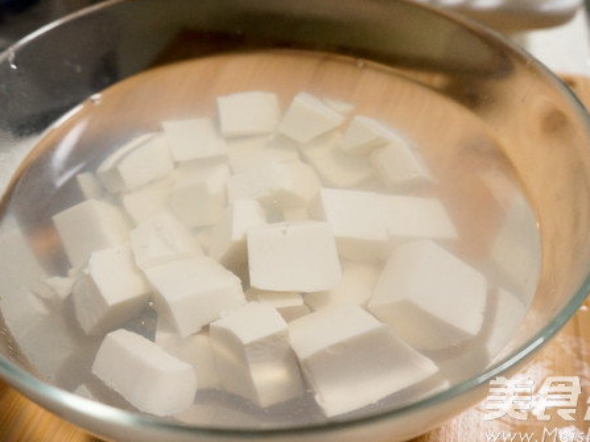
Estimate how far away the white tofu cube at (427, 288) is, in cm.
21.6
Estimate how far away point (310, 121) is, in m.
0.28
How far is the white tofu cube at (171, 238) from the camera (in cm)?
23.5
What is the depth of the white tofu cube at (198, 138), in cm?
27.9
